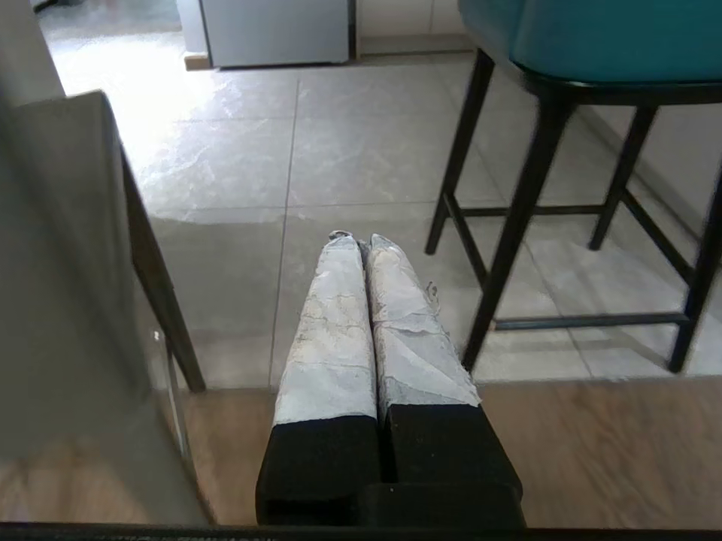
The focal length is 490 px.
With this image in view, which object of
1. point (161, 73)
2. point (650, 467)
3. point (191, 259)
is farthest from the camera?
point (161, 73)

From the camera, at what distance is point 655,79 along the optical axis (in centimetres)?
58.2

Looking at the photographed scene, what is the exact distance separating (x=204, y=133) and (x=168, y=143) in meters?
0.137

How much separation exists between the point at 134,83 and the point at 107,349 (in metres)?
2.215

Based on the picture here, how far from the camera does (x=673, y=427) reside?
2.878ft

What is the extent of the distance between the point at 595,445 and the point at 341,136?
1.222m

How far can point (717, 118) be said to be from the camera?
113.0 centimetres

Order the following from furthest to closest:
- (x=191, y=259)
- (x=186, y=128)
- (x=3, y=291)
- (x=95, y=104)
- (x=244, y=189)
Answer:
(x=186, y=128)
(x=244, y=189)
(x=191, y=259)
(x=95, y=104)
(x=3, y=291)

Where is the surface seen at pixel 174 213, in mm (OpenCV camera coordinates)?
(-527, -163, 1337)

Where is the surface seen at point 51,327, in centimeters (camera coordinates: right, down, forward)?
(-13.4, 2.5, 20.0)

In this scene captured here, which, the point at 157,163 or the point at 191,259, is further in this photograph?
the point at 157,163

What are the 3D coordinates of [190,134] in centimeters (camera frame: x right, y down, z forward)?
(-61.2, -49.0, 170.9)

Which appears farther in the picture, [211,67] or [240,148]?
[211,67]

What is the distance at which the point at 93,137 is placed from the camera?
16.47 inches

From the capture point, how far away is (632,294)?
1125 mm

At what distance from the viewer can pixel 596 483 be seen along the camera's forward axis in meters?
0.796

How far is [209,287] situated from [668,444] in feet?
3.074

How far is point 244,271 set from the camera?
1157 mm

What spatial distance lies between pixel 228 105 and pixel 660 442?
1729 millimetres

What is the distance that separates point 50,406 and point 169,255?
102.7 cm

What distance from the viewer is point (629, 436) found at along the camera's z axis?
2.819ft

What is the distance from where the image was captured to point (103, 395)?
241mm

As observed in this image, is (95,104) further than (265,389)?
No
